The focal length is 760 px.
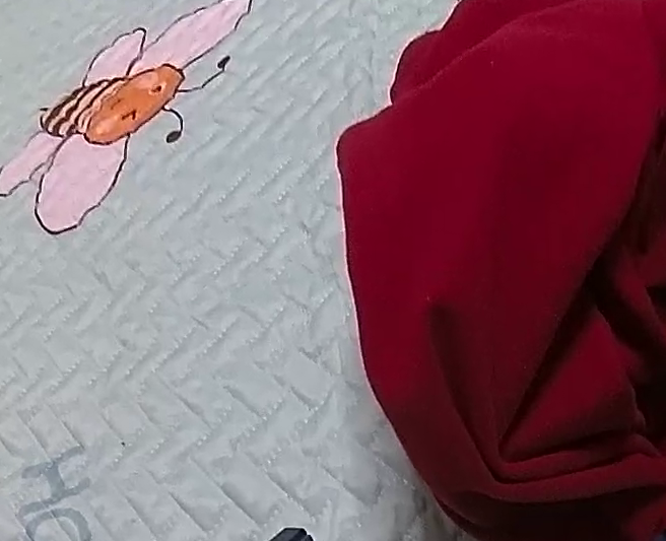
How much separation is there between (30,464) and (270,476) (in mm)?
127

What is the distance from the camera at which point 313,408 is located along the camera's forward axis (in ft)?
0.946

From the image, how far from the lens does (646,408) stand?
20.5 centimetres

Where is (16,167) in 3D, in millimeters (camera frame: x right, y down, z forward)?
(-209, -70, 462)

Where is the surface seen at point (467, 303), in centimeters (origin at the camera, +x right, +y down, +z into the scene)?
(3.0, 0.7, 16.7)

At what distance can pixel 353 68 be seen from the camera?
1.312 feet

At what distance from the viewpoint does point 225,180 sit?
38.4cm

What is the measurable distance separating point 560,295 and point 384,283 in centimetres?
4.2

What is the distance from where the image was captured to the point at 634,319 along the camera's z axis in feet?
0.606

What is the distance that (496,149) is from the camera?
0.593ft

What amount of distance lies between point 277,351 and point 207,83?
7.93 inches

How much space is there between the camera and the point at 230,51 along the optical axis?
45.2 centimetres

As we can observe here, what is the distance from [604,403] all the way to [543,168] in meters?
0.060

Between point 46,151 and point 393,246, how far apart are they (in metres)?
0.349

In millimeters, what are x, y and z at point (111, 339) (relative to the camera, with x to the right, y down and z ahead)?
(-107, 30, 349)

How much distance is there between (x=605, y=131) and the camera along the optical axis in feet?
0.595

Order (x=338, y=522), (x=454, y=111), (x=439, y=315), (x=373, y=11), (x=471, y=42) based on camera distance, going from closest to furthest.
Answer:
(x=439, y=315), (x=454, y=111), (x=338, y=522), (x=471, y=42), (x=373, y=11)

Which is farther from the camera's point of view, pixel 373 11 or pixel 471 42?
pixel 373 11

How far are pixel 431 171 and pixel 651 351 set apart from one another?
76mm

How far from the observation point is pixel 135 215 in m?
0.393

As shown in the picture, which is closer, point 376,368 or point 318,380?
point 376,368

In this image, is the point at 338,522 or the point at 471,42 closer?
the point at 338,522

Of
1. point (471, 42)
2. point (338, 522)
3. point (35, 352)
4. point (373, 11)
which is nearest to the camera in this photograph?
point (338, 522)
